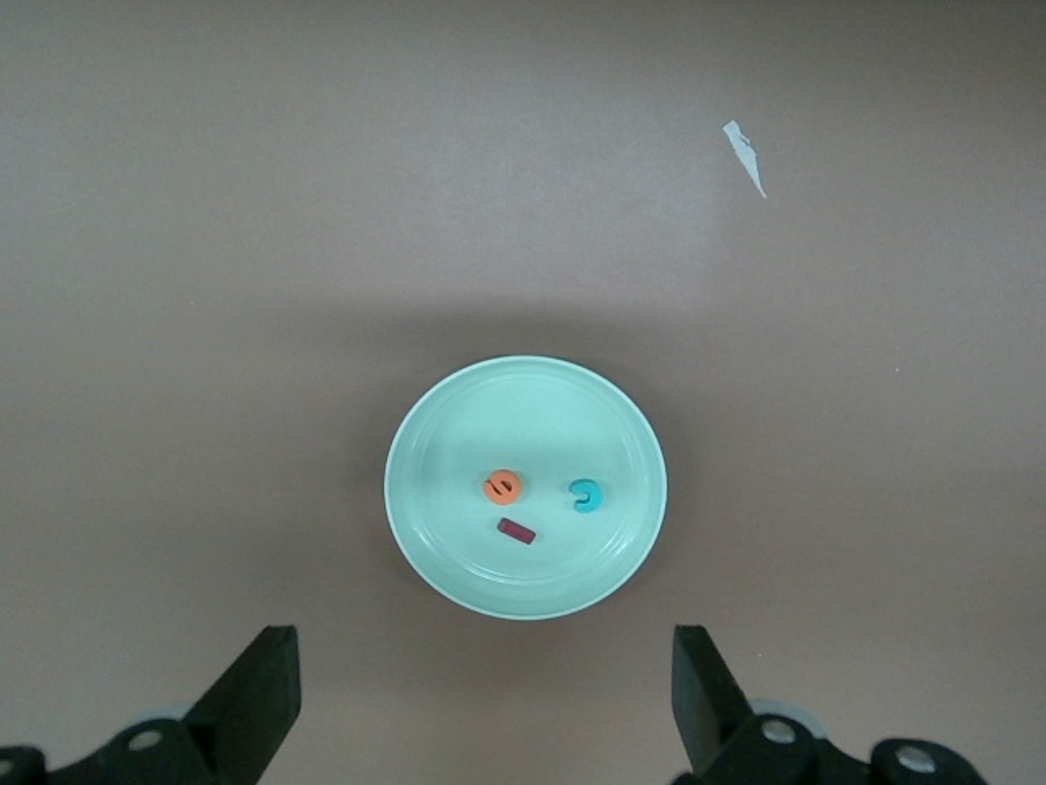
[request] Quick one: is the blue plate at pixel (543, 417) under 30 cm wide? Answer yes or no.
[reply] yes
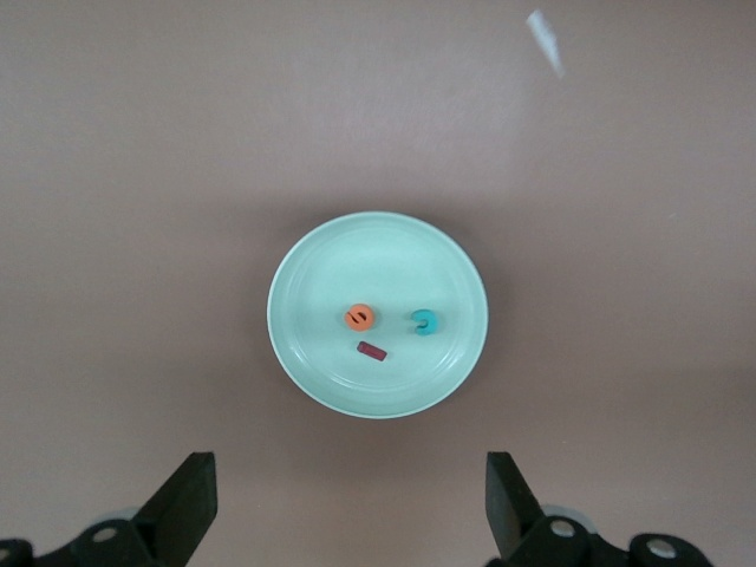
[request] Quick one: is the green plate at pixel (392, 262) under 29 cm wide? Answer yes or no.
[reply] yes
